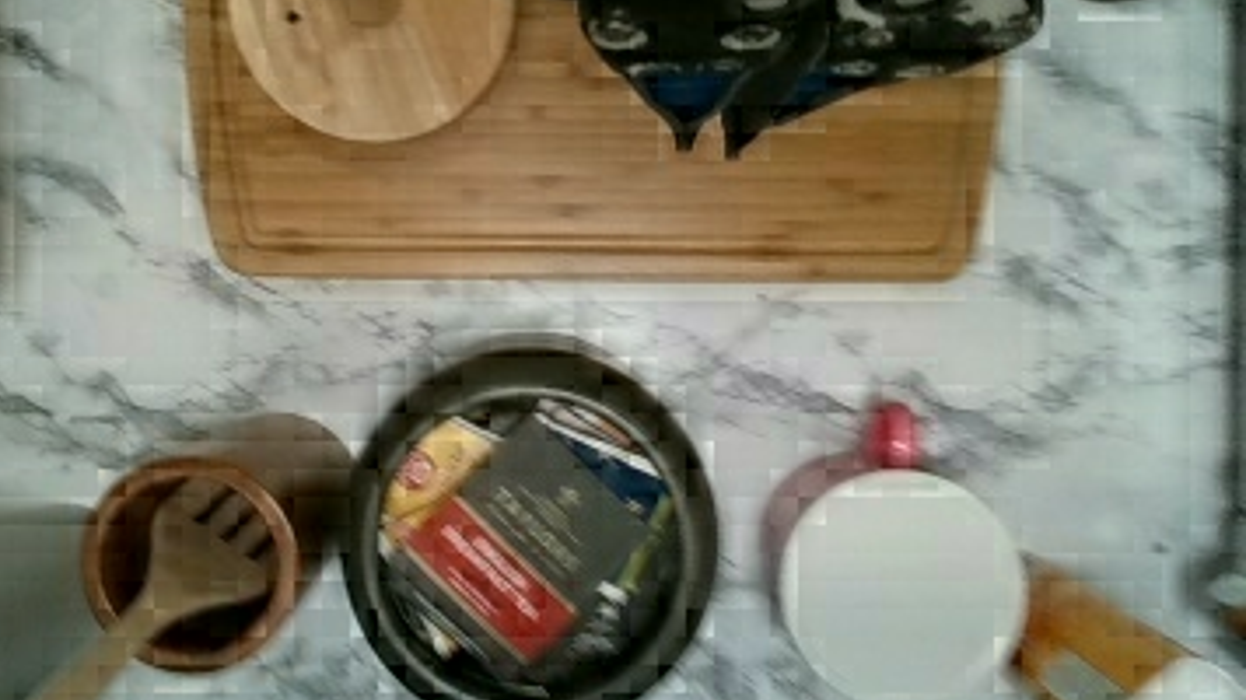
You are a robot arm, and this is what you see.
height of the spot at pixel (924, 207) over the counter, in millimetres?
19
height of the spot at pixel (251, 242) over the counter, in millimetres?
17
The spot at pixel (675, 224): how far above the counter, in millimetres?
19
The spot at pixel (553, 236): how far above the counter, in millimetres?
19
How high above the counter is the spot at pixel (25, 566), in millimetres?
93
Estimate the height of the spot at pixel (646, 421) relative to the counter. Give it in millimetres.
133
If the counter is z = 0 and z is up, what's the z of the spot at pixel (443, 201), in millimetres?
19
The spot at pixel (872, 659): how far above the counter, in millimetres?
86
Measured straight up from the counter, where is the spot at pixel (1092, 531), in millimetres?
0
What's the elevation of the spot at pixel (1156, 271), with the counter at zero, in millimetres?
0
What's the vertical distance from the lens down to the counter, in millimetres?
589
